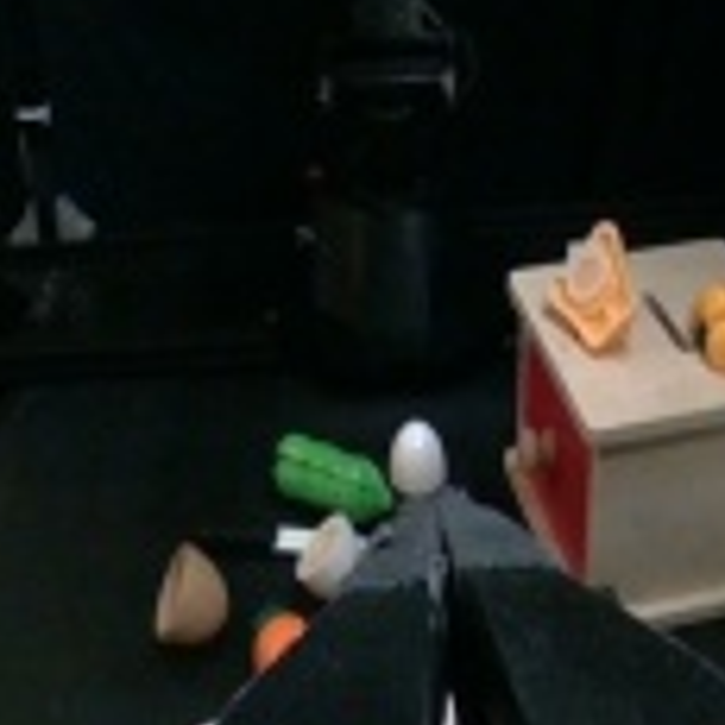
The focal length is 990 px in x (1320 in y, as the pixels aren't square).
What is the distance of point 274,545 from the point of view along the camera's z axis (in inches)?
25.22

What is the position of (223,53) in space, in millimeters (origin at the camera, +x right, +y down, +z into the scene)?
(-138, -230, 1004)

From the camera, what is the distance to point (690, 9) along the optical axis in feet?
3.105

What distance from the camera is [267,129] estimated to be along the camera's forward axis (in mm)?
1025

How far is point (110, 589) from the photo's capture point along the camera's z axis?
24.36 inches

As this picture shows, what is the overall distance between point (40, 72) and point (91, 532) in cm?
49.8

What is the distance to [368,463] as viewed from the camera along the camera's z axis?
66.8cm

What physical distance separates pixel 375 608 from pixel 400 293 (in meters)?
0.670

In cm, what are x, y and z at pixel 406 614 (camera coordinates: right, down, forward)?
(0.5, 2.0, 10.4)

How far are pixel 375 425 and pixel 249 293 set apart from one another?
23.6 centimetres

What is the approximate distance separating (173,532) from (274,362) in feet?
0.646

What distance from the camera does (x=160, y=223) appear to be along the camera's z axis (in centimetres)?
107.7

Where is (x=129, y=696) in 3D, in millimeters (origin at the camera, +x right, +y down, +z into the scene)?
(-129, 139, 549)

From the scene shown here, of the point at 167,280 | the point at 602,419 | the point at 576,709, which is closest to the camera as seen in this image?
the point at 576,709

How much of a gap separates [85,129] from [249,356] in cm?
34.5

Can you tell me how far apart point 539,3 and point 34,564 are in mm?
613

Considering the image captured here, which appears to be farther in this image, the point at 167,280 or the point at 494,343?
the point at 167,280

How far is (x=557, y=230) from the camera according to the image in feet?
3.276

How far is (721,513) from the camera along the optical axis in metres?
0.545

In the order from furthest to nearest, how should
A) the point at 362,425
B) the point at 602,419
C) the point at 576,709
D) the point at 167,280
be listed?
the point at 167,280
the point at 362,425
the point at 602,419
the point at 576,709

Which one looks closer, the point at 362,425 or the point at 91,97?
the point at 362,425

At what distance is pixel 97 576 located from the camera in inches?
24.73
